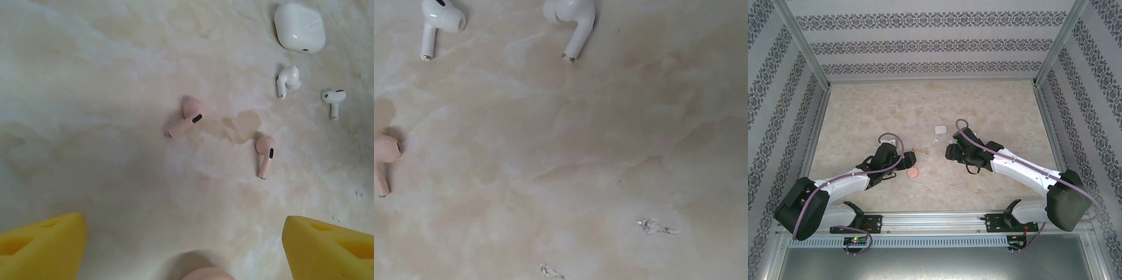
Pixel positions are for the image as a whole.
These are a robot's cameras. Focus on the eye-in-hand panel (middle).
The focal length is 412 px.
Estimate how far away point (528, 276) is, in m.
0.196
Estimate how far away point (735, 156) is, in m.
0.165
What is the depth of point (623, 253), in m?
0.181
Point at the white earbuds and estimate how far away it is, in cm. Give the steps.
Pixel: (441, 19)
Opposite edges: (423, 26), (465, 26)
Size in the image = 465 − 423 = 42 px
True size ≈ 2.2 cm
Depth = focal length × true size ÷ size in the image = 412 × 2.2 ÷ 42 = 21.6 cm
